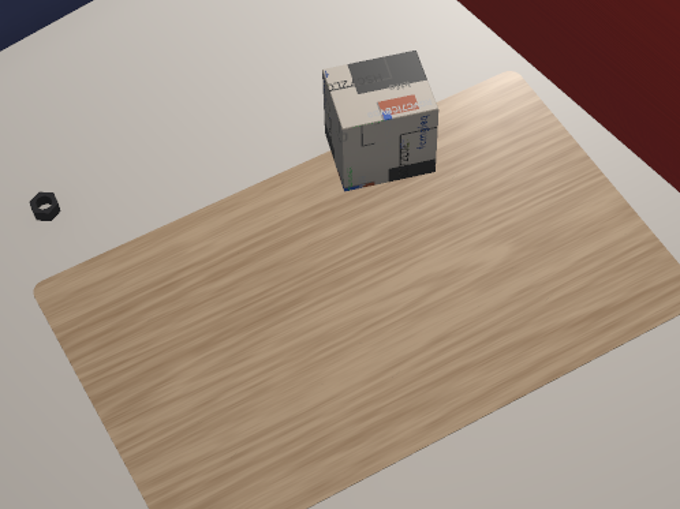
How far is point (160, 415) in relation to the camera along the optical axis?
4.514ft

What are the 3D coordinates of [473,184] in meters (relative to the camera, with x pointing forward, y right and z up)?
(1.519, 0.134, 0.070)

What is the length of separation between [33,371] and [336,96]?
38.8 cm

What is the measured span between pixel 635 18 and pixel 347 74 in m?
0.447

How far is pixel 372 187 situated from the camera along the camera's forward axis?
1.520m

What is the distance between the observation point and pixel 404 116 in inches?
56.86

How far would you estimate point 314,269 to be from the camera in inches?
57.65

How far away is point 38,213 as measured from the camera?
1.495 metres

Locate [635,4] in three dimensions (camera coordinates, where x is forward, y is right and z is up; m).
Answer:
(1.741, 0.339, 0.287)

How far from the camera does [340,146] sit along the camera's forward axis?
147.1 centimetres

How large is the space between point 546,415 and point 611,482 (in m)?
0.085

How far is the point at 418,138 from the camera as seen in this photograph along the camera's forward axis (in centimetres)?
147.7

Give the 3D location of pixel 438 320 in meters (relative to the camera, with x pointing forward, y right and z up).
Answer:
(1.429, 0.094, -0.062)

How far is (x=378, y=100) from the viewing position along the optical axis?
57.30 inches

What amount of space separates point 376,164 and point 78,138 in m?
0.315

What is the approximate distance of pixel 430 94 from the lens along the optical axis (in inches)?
57.40
